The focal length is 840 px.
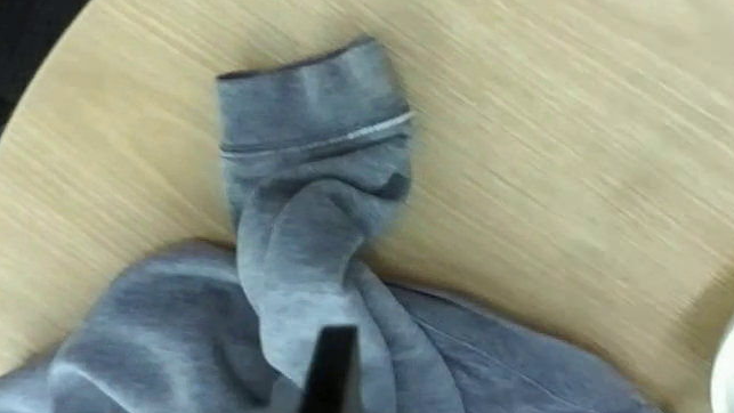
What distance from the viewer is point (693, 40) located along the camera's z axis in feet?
1.310

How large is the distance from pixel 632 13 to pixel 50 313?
38.2cm

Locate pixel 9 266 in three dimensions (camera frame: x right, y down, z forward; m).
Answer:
(-0.217, 0.037, 0.526)

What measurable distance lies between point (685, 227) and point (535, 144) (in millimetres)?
89

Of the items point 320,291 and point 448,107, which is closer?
point 320,291

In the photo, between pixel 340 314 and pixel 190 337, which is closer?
pixel 340 314

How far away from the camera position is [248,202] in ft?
1.432

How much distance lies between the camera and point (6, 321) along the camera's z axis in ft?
1.768

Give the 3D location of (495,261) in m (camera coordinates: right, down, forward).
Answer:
(0.071, 0.030, 0.454)

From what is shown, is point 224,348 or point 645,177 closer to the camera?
point 645,177

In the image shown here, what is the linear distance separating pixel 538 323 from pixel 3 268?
0.325m

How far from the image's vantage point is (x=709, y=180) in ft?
1.363

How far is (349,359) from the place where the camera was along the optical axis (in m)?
0.139

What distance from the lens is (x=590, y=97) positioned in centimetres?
41.8

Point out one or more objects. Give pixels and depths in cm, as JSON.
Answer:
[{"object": "crumpled grey sweatshirt", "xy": [510, 409], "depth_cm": 46.9}, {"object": "round wood-grain table", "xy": [602, 78], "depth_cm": 41.4}]

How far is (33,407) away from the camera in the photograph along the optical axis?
1.683 ft

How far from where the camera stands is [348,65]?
42.3 cm

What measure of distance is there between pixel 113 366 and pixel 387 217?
16.8cm
